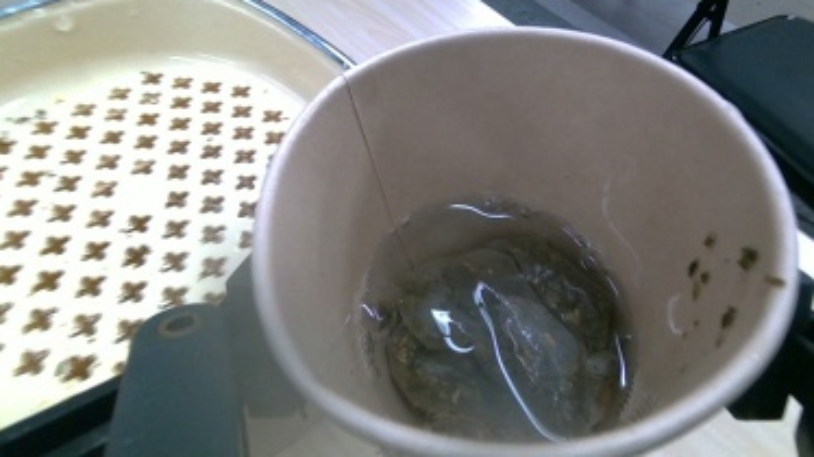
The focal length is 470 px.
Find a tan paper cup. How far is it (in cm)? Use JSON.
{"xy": [543, 116], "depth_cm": 11.1}
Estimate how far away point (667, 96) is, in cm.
8.7
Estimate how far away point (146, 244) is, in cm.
13.7
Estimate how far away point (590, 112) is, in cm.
10.2
